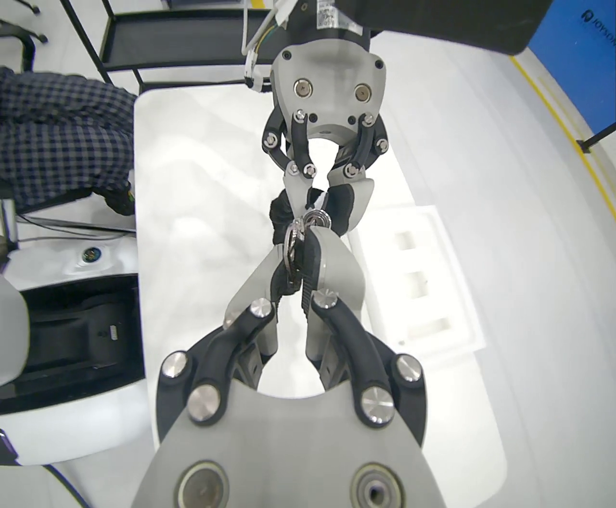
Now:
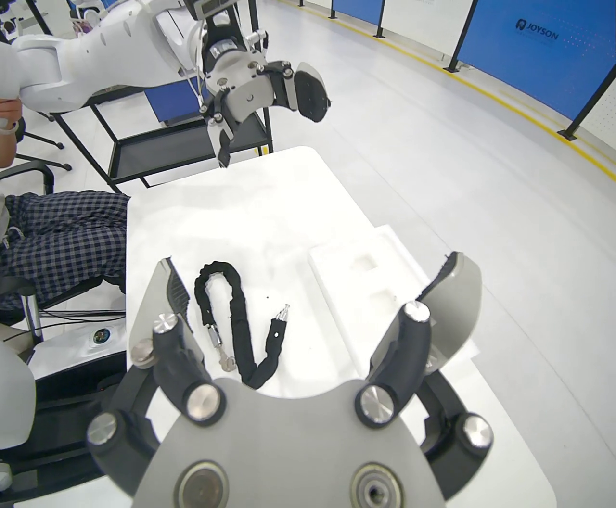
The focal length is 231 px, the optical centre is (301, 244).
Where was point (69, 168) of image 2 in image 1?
[45, 40]
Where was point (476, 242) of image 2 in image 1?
[472, 229]
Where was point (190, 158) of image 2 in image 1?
[200, 58]
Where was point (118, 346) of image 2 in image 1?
[109, 268]
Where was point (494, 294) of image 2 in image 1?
[473, 280]
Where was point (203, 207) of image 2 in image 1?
[231, 132]
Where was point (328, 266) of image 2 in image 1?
[370, 237]
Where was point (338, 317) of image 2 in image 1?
[371, 291]
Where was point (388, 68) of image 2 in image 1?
hidden
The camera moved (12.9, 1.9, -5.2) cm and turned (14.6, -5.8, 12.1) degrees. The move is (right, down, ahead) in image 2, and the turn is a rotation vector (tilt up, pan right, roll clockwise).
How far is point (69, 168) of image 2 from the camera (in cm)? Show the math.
Match in image 1: (45, 40)
Lens distortion: too large to triangulate
Depth ≈ 163.1 cm
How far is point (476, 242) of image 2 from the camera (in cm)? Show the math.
Match in image 1: (472, 229)
Lens distortion: too large to triangulate
Depth ≈ 124.5 cm
